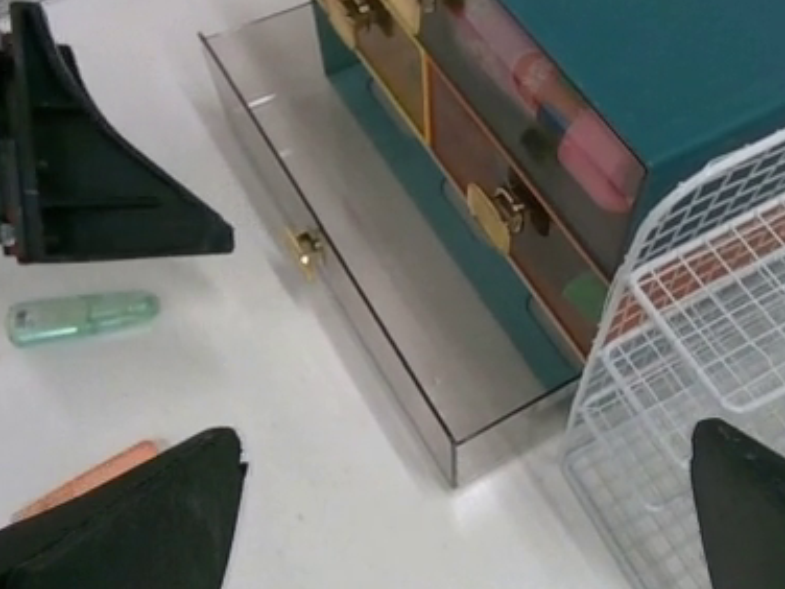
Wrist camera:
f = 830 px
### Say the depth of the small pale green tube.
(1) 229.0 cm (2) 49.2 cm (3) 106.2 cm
2

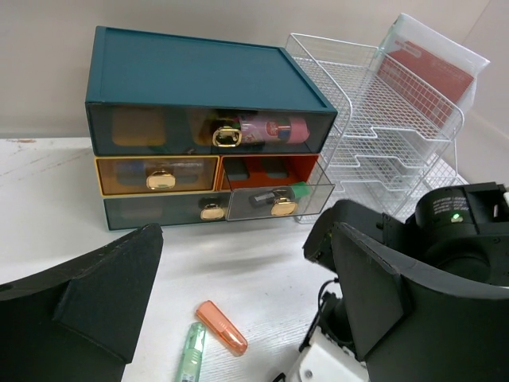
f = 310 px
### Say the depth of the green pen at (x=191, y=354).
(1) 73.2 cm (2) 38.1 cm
2

